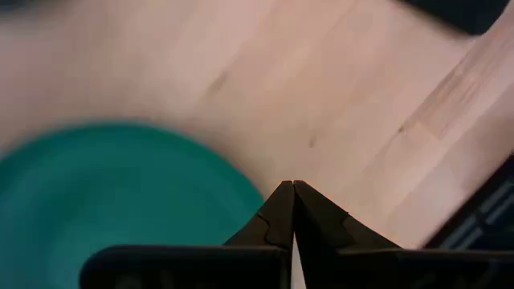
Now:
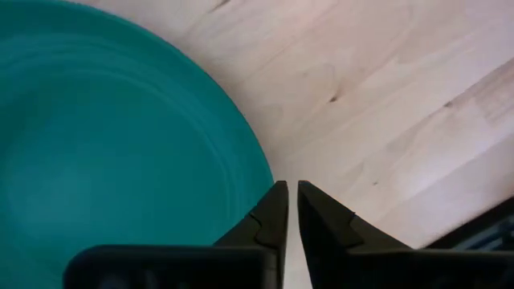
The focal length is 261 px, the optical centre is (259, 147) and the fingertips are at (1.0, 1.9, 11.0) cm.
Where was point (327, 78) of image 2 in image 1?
[303, 128]
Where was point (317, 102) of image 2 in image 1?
[299, 147]
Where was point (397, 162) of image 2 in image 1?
[376, 179]
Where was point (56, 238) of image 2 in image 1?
out of view
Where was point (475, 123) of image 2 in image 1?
[425, 139]
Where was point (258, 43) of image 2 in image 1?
[245, 112]
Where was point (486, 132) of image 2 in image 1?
[437, 144]
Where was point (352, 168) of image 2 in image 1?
[343, 190]
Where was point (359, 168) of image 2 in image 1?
[347, 190]
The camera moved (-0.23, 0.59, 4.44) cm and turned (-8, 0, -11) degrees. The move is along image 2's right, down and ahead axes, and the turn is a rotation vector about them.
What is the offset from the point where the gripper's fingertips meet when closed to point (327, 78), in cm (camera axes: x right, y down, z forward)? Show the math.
Match in image 1: (303, 128)
Lens distortion: small
Without the rotation = (303, 128) rotated by (8, 0, 11) degrees = (310, 100)
Shift in y = 100 - 78 = 22 px
Pixels from centre = 100 - 147 = -47 px
Depth = (focal length * move down - pixels from centre * move ahead) / shift = (261 * 0.59 - (-47) * 4.44) / 22 = (153.99 - (-208.68)) / 22 = 362.67 / 22 = 16.5 cm
Right of the camera = (x - centre x) * depth / focal length = (327 - 259) * 16.5 / 261 = 4.3 cm
Down from the camera = (y - centre y) * depth / focal length = (78 - 147) * 16.5 / 261 = -4.4 cm
Offset = (right, down, depth) - fingertips = (4.3, -4.4, 16.5) - (1.0, 1.9, 11.0) = (3.3, -6.3, 5.5) cm
If I closed now, would that point be between the fingertips? no
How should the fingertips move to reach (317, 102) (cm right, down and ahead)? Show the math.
Match in image 1: (299, 147)
Lens distortion: small
Without the rotation = (299, 147) rotated by (8, 0, 11) degrees = (302, 118)
Shift in y = 118 - 102 = 16 px
Pixels from centre = 118 - 147 = -29 px
Depth = (focal length * move down - pixels from centre * move ahead) / shift = (261 * 0.59 - (-29) * 4.44) / 16 = (153.99 - (-128.76)) / 16 = 282.75 / 16 = 17.7 cm
Right of the camera = (x - centre x) * depth / focal length = (317 - 259) * 17.7 / 261 = 3.9 cm
Down from the camera = (y - centre y) * depth / focal length = (102 - 147) * 17.7 / 261 = -3.1 cm
Offset = (right, down, depth) - fingertips = (3.9, -3.1, 17.7) - (1.0, 1.9, 11.0) = (2.9, -5.0, 6.7) cm
If I closed now, would that point be between the fingertips? no
